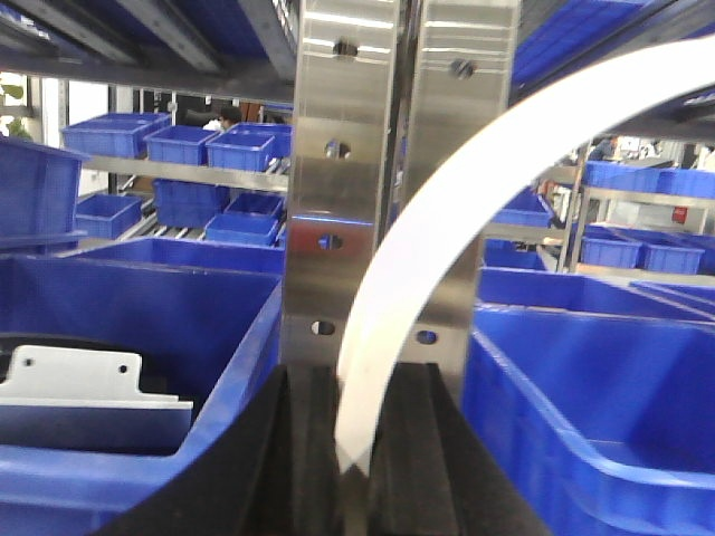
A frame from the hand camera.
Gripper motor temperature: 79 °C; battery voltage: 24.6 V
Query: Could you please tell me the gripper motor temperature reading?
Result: 79 °C
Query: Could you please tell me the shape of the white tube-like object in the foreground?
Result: It is long and curved, like an arc.
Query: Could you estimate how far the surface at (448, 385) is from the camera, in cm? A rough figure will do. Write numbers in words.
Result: Twenty-eight centimetres
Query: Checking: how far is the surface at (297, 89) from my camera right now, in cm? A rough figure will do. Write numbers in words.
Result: Twenty-seven centimetres
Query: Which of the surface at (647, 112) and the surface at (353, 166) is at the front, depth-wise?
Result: The surface at (353, 166)
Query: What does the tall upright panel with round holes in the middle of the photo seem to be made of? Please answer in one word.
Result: Metal
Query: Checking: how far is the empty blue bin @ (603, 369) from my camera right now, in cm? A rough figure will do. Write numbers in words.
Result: Sixty-seven centimetres
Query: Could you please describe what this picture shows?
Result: Blue bins sit on and around metal shelving, with a curved white tube and dark gripper parts in the foreground.
